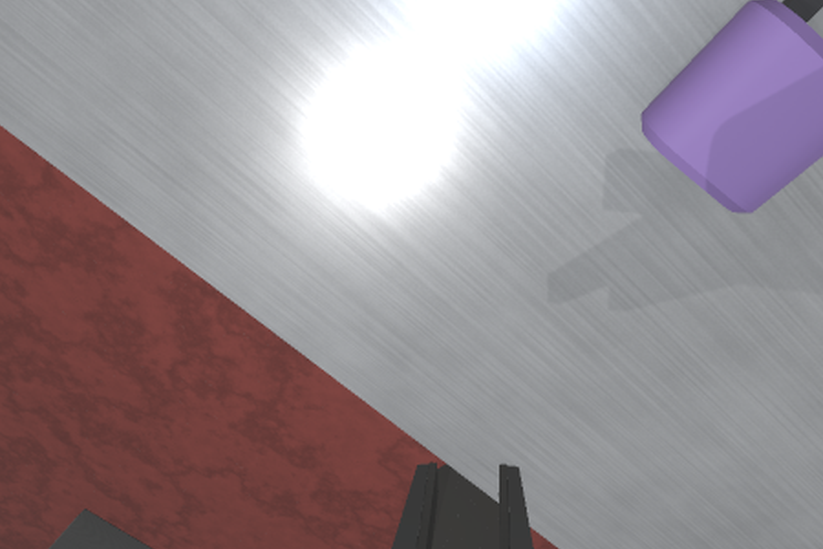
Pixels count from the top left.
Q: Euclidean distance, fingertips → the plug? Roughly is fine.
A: 12 cm
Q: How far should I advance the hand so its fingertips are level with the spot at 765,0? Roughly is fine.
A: 3 cm
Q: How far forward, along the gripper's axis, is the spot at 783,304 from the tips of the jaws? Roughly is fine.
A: 5 cm
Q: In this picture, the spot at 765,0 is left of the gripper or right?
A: Right
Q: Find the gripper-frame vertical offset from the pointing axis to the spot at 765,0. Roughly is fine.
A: 11 cm up
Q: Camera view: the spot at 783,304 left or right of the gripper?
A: Right
